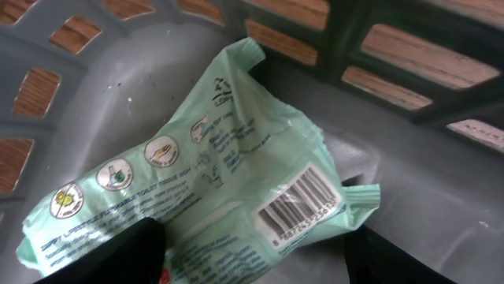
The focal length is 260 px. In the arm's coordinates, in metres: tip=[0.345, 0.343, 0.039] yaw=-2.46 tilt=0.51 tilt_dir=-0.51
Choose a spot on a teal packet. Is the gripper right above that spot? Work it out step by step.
Teal packet: pixel (231, 177)
Where the gripper would land: (250, 233)
Offset right in the picture ≈ -0.004 m
Offset up in the picture ≈ 0.022 m
Picture right, in the arm's axes = (cos(yaw), sin(yaw)) = (cos(-2.46), sin(-2.46)) = (-0.777, -0.630)
Picture up, in the arm's axes = (-sin(yaw), cos(yaw)) = (0.630, -0.777)
Move = offset right × picture right + offset up × picture up = -0.004 × (-0.777, -0.630) + 0.022 × (0.630, -0.777) = (0.017, -0.015) m
Target = tip + move = (0.345, 0.343) + (0.017, -0.015) = (0.362, 0.328) m
Distance to move = √(0.017² + (-0.015)²) = 0.023 m
Lined up (within 0.02 m)? 0.023 ≥ 0.02, so no
